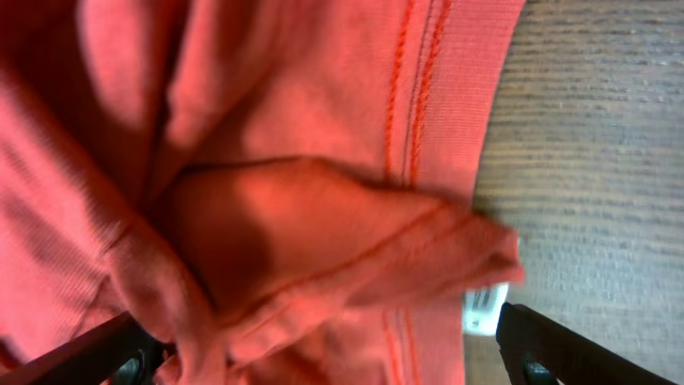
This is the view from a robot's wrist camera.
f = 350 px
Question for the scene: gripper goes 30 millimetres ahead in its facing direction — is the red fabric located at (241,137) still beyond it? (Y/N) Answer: N.
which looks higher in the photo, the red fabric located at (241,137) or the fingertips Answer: The red fabric located at (241,137).
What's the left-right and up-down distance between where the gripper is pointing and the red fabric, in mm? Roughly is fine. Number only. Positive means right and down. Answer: -24, -47
